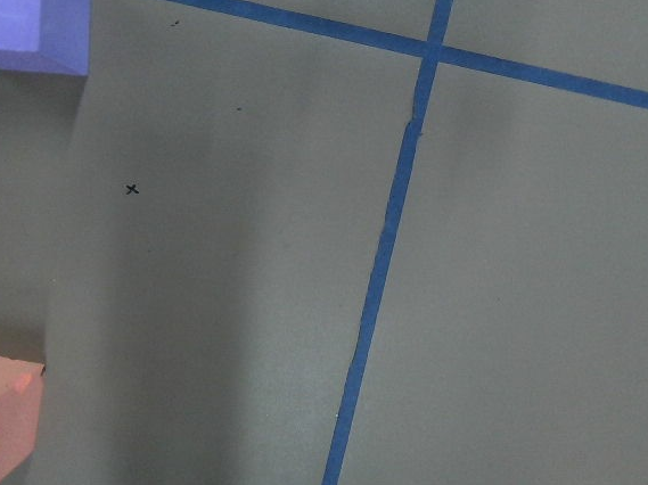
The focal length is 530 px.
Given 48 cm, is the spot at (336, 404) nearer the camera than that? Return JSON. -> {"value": true}
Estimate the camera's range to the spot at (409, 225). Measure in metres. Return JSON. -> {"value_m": 0.338}
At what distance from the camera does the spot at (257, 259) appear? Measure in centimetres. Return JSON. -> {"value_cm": 33.7}
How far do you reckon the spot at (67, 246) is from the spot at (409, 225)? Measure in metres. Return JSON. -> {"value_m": 0.219}
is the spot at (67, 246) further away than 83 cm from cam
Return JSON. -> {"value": false}
